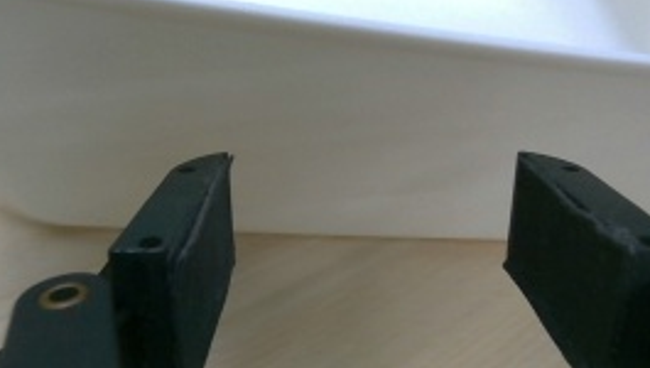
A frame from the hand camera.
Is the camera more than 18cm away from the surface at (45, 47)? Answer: no
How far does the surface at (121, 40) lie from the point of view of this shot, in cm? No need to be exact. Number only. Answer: 8
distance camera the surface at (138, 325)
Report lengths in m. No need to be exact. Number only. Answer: 0.07
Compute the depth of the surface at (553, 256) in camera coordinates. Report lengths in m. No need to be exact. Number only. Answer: 0.08
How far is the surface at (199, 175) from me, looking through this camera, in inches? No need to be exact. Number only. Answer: 4
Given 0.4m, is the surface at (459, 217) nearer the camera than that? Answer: yes
